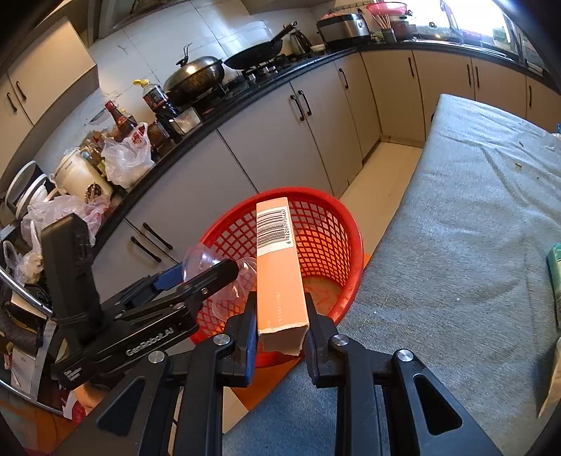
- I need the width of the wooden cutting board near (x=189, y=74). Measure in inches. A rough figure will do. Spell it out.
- no wooden cutting board visible
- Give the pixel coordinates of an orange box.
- (x=277, y=267)
